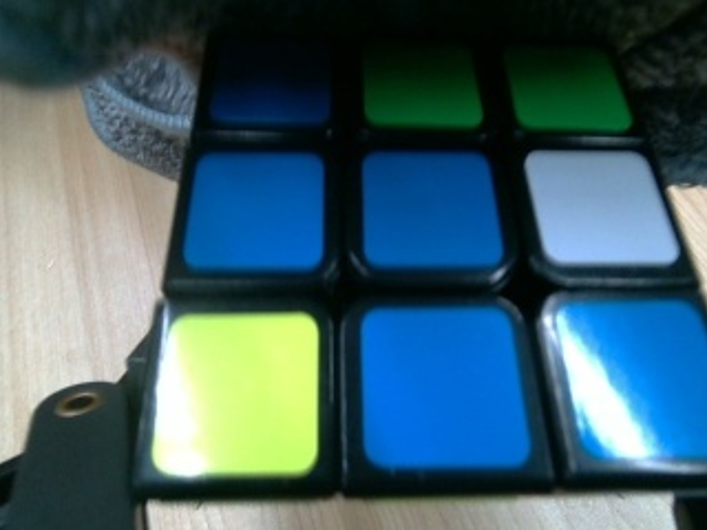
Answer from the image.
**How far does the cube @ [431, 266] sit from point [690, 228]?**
7.4 inches

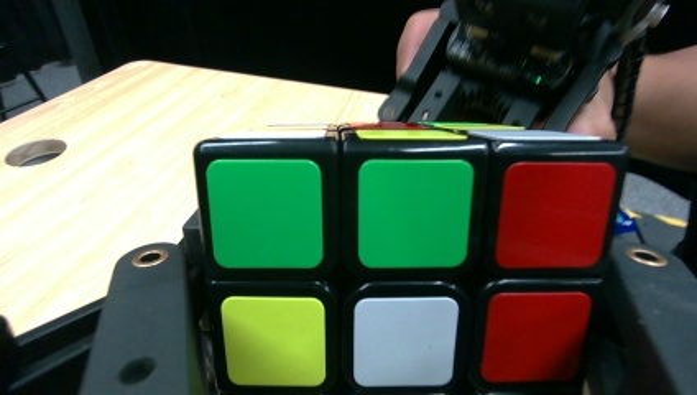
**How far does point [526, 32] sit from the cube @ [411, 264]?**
3.9 inches

